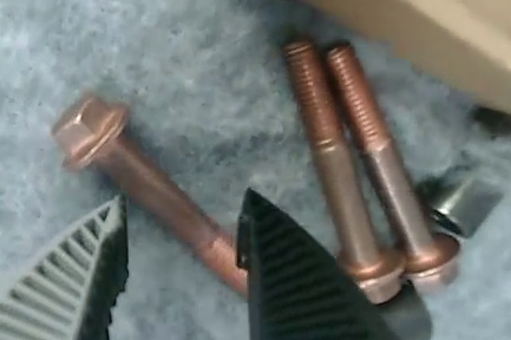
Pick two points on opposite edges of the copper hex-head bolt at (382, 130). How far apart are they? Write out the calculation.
Actual size ≈ 7.2 cm
Edges: (350, 43), (442, 286)
Size in the image = √((442 − 350)² + (286 − 43)²) = 260 px
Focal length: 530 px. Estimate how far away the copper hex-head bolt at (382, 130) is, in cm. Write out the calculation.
Depth = focal length × actual size / size in the image = 530 × 7.2 / 260 = 14.7 cm
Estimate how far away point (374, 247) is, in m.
0.147
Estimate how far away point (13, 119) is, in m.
0.135
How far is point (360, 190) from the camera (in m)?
0.145
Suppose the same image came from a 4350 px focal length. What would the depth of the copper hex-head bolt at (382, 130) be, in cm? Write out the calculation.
Depth = focal length × actual size / size in the image = 4350 × 7.2 / 260 = 120.5 cm
